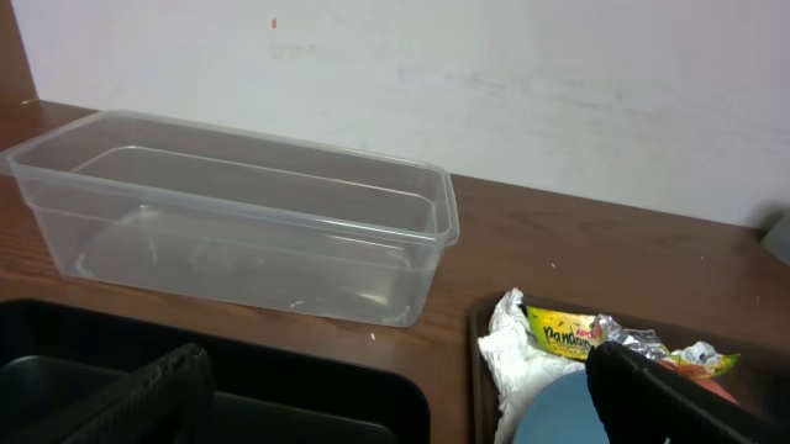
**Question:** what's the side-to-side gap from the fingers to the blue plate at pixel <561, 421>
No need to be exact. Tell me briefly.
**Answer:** 4in right.

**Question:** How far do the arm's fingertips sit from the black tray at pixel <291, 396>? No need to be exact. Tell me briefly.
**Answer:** 7in away.

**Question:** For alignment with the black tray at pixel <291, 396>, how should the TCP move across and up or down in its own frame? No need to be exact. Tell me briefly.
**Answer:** Move the gripper 3in left and 5in down.

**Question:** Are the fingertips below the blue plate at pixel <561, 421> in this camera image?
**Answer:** No.

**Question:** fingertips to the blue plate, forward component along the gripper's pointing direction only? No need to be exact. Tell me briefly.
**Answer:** The blue plate: 4in.

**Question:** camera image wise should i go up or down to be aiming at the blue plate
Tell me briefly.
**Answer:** Shift down.

